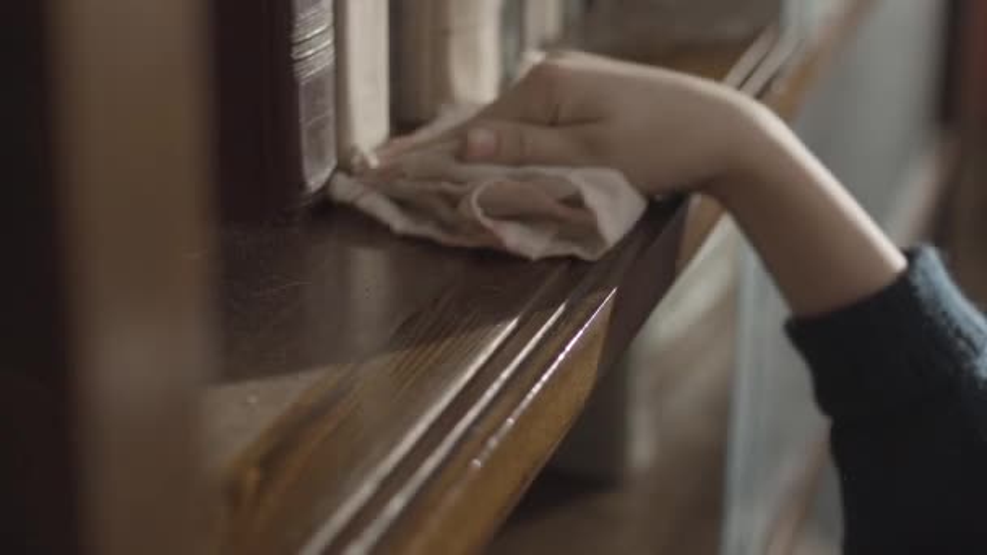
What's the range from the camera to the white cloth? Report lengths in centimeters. 111.3 centimeters
